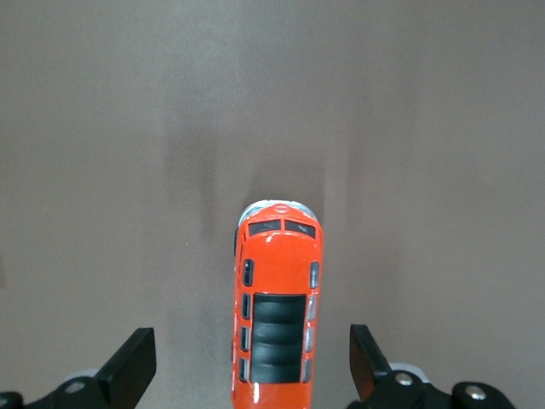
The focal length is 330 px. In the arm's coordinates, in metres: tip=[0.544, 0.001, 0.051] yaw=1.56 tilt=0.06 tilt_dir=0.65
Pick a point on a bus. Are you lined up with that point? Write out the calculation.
Bus: at (277, 315)
Where the gripper would land: (254, 327)
Gap right in the picture ≈ 0.012 m
Gap up in the picture ≈ 0.006 m
Picture right, in the arm's axes = (cos(yaw), sin(yaw)) = (cos(1.56), sin(1.56)) = (0.011, 1.000)
Picture up, in the arm's axes = (-sin(yaw), cos(yaw)) = (-1.000, 0.011)
Move = gap right · picture right + gap up · picture up = 0.012 · (0.011, 1.000) + 0.006 · (-1.000, 0.011) = (-0.006, 0.012) m
New position = tip + move = (0.544, 0.001) + (-0.006, 0.012) = (0.538, 0.013) m
Distance to move = √((-0.006)² + 0.012²) = 0.013 m
Lined up (within 0.02 m)? 0.013 < 0.02, so yes
